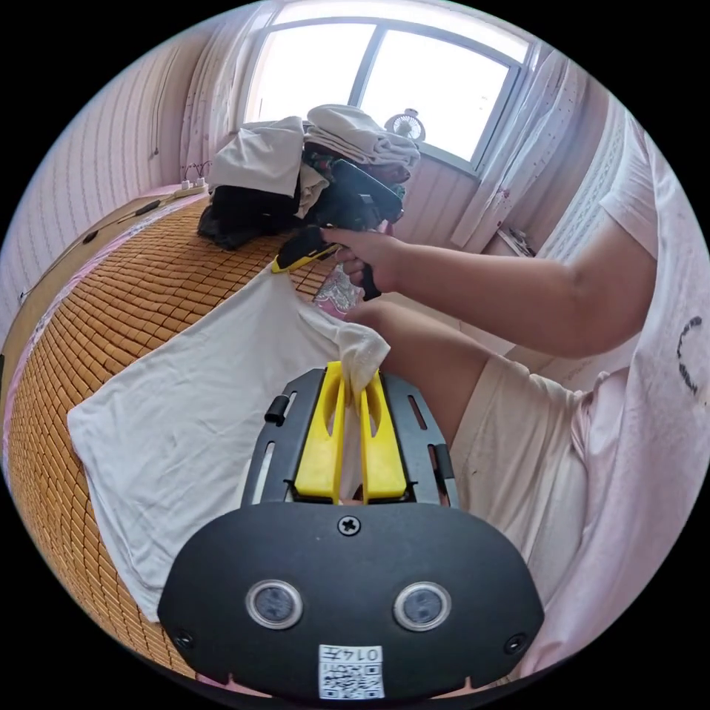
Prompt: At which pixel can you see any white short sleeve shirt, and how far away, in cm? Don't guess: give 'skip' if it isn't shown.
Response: (184,422), 18.6cm

